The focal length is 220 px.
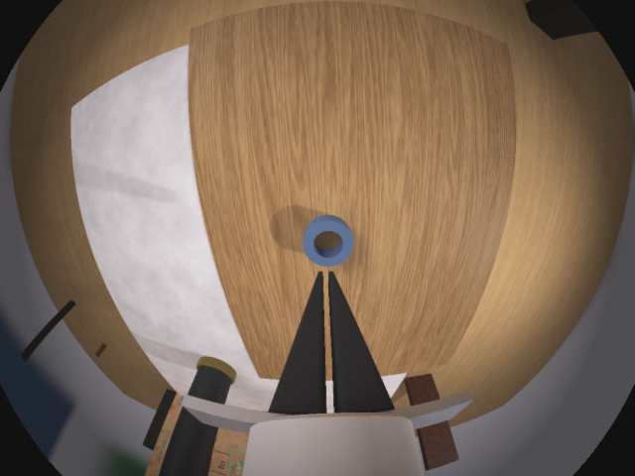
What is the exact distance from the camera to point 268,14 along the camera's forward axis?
0.464 feet

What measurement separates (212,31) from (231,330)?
431 mm

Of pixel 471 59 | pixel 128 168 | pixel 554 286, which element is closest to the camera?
pixel 471 59

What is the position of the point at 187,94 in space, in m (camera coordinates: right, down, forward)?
(-0.150, -0.165, 0.180)

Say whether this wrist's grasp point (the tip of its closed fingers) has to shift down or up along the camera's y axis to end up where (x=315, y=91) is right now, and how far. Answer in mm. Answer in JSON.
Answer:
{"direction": "up", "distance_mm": 178}

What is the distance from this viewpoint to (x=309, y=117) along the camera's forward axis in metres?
0.20

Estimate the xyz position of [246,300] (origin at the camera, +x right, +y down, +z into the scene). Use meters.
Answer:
(-0.102, 0.090, 0.291)

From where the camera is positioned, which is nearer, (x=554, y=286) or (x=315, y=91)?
(x=315, y=91)

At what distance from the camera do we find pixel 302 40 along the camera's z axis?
0.519 feet

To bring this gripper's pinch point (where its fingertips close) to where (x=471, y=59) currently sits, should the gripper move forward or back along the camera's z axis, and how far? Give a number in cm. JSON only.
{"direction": "back", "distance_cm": 2.1}

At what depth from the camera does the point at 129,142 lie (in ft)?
0.65

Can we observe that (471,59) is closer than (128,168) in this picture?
Yes

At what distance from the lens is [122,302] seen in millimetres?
322

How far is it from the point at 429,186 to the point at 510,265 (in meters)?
1.38

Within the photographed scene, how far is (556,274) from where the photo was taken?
105.1cm

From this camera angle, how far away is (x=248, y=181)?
0.732ft

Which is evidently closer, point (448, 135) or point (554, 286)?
point (448, 135)

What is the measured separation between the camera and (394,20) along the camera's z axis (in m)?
0.14

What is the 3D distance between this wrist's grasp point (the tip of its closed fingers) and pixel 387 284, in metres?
0.14

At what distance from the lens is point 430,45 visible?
0.15 m

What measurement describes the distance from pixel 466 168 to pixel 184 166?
13.31 inches

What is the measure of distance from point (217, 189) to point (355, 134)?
16.3cm

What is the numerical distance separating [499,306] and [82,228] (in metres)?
3.19

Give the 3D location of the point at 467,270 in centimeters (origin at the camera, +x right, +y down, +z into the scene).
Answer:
(22.2, 4.8, 26.6)

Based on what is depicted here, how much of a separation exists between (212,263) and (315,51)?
0.28 metres

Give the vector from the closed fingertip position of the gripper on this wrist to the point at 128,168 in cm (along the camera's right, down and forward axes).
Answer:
(-27.2, -13.0, 4.2)

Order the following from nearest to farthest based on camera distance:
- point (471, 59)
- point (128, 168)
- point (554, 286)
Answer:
1. point (471, 59)
2. point (128, 168)
3. point (554, 286)
